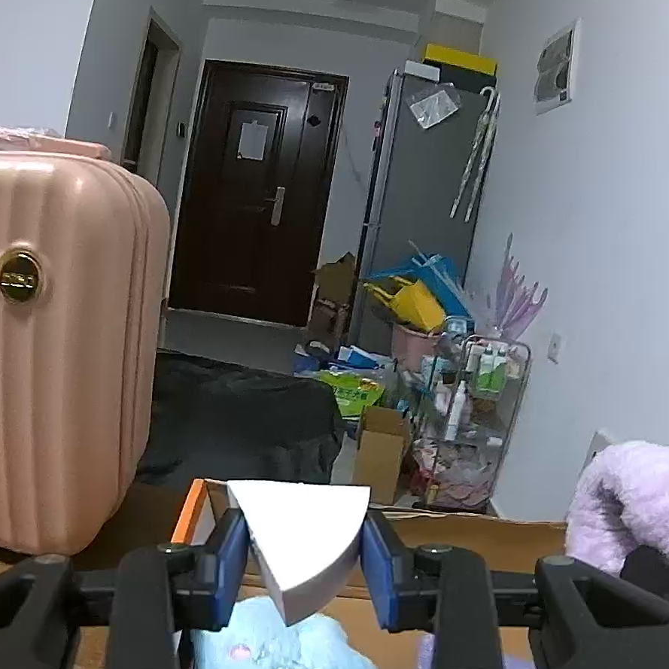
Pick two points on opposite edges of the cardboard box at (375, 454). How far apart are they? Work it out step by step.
Actual size ≈ 16.7 cm
Opposite edges: (356, 452), (402, 459)
Size in pixels = √((402 − 356)² + (459 − 452)²) = 47 px
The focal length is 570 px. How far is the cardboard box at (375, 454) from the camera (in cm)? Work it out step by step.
Depth = focal length × actual size / size in pixels = 570 × 16.7 / 47 = 202.5 cm
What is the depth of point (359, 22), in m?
3.73
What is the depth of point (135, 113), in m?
3.20
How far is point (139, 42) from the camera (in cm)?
271.1
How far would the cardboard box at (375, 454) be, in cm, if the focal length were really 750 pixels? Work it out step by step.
Depth = focal length × actual size / size in pixels = 750 × 16.7 / 47 = 266.5 cm
